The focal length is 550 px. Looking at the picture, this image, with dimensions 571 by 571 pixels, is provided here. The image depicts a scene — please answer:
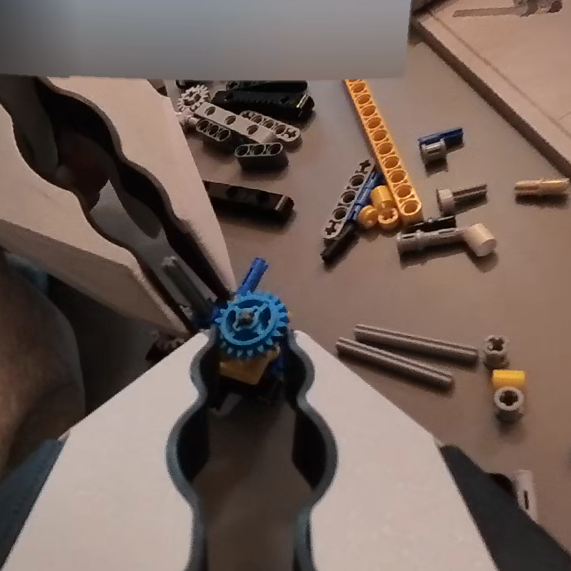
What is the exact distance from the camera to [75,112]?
0.587 feet

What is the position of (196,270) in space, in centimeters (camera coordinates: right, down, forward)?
(-2.7, -0.3, 16.8)

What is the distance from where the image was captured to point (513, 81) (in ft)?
0.744

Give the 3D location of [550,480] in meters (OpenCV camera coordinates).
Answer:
(0.069, 0.052, 0.143)

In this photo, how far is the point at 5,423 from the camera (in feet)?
0.590

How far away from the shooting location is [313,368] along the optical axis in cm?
11.4

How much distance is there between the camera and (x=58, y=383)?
197mm

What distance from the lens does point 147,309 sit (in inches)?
6.20

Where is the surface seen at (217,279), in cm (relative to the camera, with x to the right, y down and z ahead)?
(-2.1, 0.0, 16.4)

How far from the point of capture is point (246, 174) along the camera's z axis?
0.258 m

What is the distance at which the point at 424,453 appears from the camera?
9.0cm

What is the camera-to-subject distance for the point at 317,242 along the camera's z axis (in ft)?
0.721
